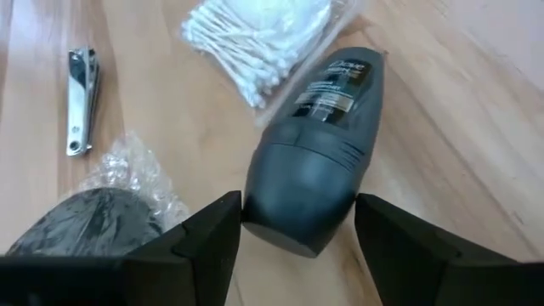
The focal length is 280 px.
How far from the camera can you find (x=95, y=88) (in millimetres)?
190

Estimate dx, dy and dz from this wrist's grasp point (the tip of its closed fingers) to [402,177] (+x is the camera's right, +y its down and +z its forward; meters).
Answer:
(0.052, -0.007, 0.024)

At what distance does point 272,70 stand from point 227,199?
0.089 metres

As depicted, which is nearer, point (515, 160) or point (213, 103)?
point (515, 160)

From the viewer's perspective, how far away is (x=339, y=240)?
0.416 feet

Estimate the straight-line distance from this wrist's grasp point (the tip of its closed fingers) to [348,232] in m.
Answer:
0.036

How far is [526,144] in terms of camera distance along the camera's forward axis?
0.425 feet

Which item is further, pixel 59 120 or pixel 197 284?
pixel 59 120

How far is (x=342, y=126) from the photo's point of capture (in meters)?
0.101

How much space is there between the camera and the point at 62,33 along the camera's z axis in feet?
0.755

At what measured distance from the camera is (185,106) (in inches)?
6.87

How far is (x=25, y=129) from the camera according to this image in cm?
19.1

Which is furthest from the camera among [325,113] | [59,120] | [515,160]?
[59,120]

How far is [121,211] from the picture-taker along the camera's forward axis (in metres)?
0.142

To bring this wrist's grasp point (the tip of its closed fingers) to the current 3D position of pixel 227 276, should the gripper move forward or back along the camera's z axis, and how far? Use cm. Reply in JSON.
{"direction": "back", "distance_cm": 2.3}

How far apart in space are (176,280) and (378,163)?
0.114 metres

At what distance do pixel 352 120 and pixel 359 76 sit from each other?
0.074 feet

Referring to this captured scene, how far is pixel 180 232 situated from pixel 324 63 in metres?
0.094

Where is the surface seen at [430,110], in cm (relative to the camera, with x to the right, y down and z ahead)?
(8.3, -2.3, 14.5)

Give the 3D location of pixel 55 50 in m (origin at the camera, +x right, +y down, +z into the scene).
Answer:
(-0.175, -0.084, 0.222)

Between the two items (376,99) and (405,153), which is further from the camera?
(405,153)

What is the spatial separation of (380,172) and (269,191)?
68mm

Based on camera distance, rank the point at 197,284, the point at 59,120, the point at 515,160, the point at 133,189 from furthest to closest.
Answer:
the point at 59,120 → the point at 133,189 → the point at 515,160 → the point at 197,284

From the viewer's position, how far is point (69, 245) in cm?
13.2

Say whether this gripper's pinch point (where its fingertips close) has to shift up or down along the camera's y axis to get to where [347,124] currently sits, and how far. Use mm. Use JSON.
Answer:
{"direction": "up", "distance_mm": 29}

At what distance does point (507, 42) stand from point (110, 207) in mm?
234

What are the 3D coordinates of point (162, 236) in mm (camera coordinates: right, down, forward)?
(-27, 20, 68)
